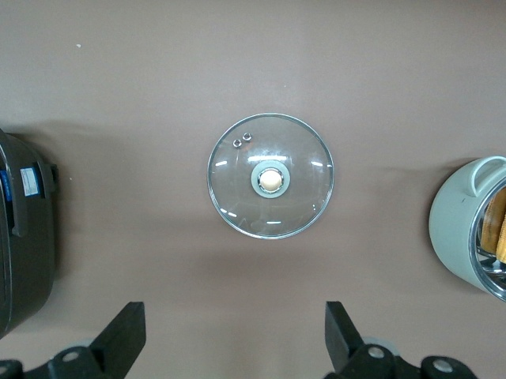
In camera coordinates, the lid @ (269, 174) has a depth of 57.2 centimetres.
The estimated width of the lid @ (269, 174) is 24.0 centimetres.
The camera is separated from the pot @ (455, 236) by 51.0 centimetres.
